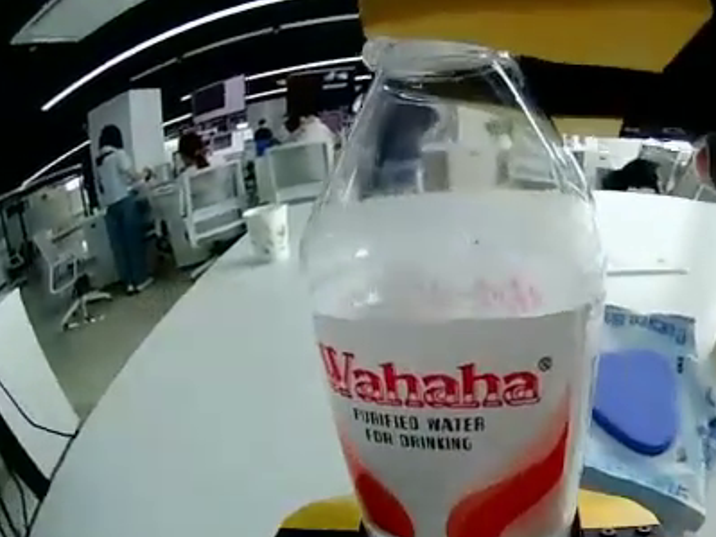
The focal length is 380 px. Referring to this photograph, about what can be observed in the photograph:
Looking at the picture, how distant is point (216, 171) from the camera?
2.571m

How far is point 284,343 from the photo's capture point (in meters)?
0.360

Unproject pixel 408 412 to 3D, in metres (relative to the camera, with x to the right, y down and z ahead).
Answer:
(0.008, 0.023, 0.057)

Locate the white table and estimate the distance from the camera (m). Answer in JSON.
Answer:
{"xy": [187, 431], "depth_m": 0.259}

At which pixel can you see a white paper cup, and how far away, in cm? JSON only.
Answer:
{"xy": [266, 228], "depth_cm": 57.5}

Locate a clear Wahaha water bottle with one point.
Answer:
(456, 378)

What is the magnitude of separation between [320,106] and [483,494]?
338.9 centimetres

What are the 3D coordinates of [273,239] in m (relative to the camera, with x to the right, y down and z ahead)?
(-0.132, -0.047, 0.583)

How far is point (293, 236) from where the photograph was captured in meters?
0.725

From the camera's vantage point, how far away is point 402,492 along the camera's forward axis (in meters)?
0.061

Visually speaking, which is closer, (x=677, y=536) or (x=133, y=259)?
(x=677, y=536)

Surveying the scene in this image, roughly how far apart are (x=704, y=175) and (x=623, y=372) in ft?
0.705

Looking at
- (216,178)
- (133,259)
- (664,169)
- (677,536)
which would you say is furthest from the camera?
(133,259)

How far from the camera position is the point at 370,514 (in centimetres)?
7.0

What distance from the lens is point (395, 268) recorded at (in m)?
0.057

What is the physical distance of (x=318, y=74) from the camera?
10.094 feet

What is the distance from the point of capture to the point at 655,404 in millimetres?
183

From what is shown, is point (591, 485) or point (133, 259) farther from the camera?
point (133, 259)

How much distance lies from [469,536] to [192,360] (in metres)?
0.360

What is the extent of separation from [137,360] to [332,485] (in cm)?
30.7
